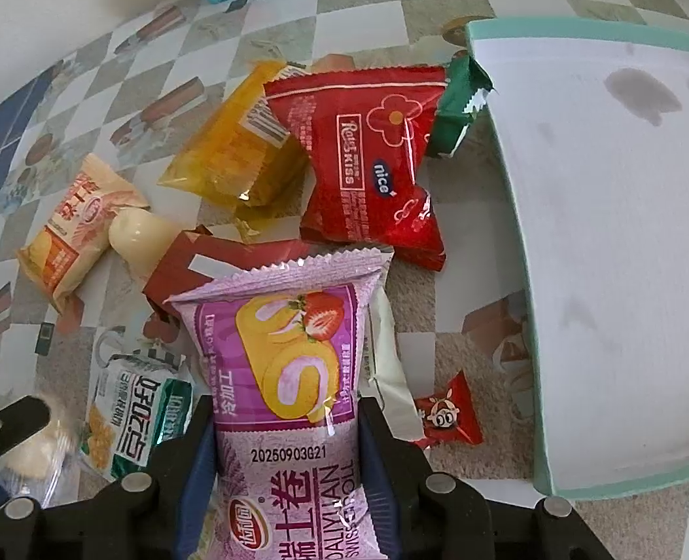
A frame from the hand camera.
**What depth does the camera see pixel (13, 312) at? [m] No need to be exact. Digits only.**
0.25

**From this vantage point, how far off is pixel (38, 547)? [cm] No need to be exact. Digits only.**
4

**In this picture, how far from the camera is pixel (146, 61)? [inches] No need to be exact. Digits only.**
12

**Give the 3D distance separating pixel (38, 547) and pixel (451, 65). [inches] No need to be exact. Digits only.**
8

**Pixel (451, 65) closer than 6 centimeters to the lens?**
nope

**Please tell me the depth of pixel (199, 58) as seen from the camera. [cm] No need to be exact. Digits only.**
29

